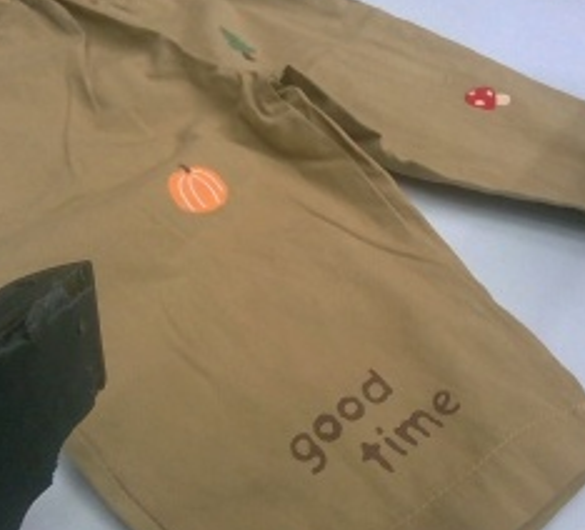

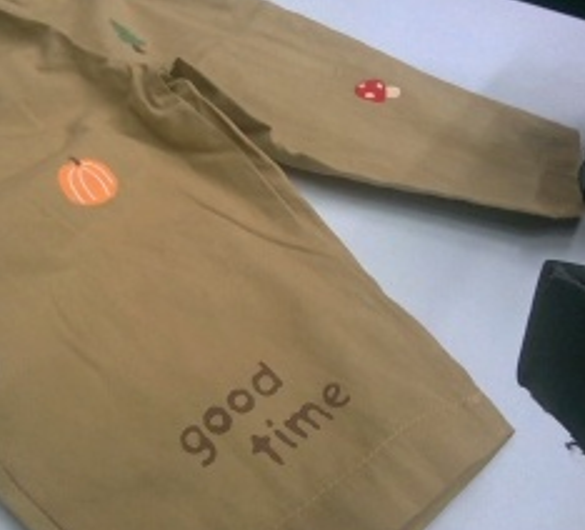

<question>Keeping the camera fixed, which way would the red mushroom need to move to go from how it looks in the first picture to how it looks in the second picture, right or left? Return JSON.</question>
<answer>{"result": "left"}</answer>
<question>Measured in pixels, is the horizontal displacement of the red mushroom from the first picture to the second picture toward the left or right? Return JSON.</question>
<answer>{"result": "left"}</answer>
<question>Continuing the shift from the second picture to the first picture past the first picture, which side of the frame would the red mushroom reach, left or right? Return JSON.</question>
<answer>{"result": "right"}</answer>
